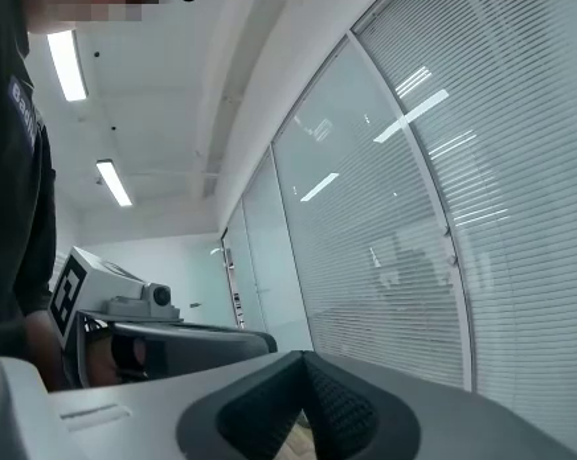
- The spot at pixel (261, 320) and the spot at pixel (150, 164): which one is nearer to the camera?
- The spot at pixel (261, 320)
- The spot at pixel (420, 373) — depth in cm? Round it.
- 64 cm
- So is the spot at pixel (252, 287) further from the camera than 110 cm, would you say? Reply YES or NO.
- YES
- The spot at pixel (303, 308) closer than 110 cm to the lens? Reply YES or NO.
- NO
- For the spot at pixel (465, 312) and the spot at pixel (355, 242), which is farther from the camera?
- The spot at pixel (355, 242)
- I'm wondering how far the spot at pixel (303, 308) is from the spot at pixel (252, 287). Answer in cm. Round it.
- 132 cm
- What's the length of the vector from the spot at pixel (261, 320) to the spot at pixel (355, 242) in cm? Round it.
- 196 cm
